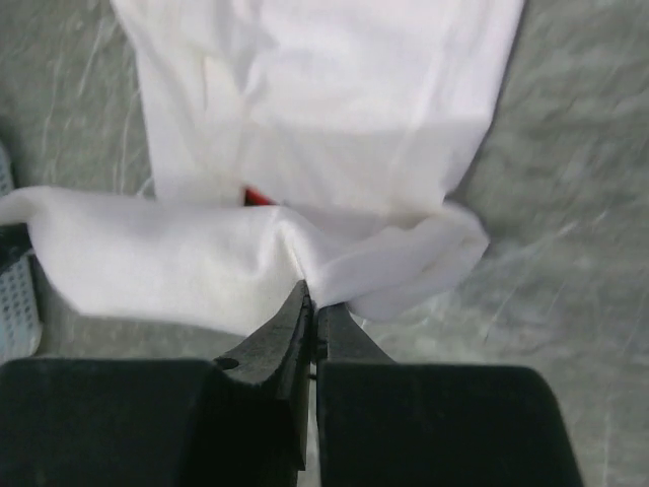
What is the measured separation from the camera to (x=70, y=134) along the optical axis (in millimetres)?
426

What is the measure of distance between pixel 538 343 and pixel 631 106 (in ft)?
0.452

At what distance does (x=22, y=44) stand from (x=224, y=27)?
0.298m

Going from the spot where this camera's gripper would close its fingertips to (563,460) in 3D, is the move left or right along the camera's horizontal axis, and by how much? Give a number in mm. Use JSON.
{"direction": "right", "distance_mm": 22}

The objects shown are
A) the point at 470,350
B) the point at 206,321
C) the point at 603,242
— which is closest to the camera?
the point at 206,321

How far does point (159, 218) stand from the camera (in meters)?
0.193

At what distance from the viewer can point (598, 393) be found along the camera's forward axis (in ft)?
0.745

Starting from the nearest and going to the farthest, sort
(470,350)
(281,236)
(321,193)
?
(281,236) < (470,350) < (321,193)

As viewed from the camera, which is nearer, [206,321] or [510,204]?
[206,321]

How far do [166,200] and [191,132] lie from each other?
0.069 meters

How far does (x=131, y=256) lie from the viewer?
187 mm

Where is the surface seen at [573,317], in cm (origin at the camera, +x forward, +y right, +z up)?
(22.7, 13.8, -4.3)

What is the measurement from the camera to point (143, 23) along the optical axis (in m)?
0.346

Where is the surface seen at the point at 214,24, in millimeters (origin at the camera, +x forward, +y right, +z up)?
(310, -93, 170)

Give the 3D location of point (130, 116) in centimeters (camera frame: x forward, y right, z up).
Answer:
(37.5, -19.2, 11.9)

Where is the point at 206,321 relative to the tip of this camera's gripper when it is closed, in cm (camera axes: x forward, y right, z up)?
(3.1, -5.2, -1.8)

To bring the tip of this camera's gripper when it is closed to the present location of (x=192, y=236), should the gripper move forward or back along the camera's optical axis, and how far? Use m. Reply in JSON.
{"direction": "forward", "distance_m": 0.028}

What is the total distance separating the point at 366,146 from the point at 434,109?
0.050 m

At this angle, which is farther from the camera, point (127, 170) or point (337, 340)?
point (127, 170)

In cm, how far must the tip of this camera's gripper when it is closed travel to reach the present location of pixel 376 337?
15.4

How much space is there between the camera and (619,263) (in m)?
0.212

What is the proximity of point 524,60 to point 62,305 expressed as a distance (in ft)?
1.828

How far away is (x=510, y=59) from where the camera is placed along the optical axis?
219 millimetres

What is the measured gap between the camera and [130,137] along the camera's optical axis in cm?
38.0

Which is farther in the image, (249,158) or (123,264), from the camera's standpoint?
(249,158)

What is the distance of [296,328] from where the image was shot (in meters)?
0.097
